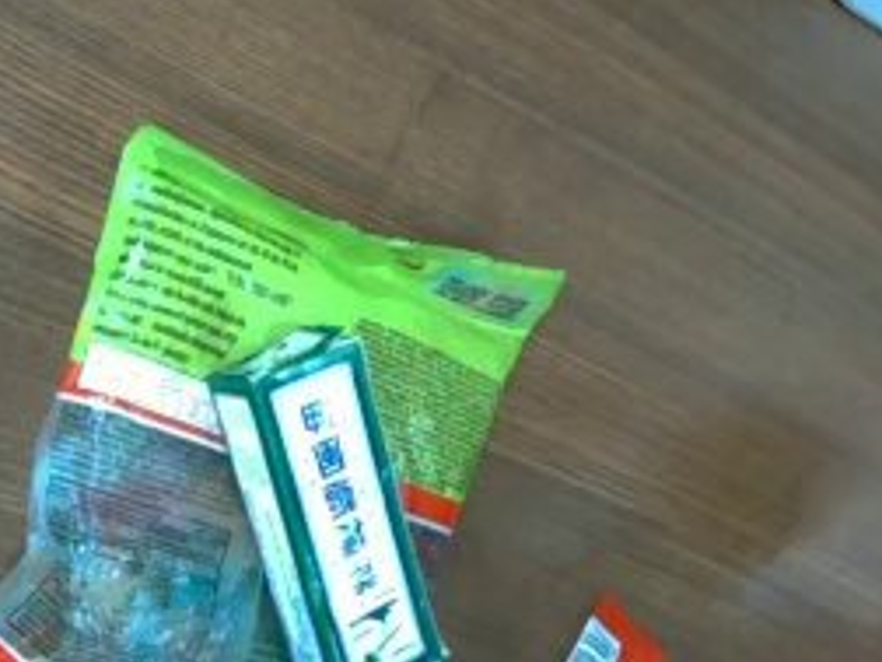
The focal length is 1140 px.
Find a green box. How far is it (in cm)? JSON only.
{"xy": [295, 404], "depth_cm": 28.4}
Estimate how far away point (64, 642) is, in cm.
27.5
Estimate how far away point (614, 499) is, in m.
0.387
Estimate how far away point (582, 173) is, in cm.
38.2
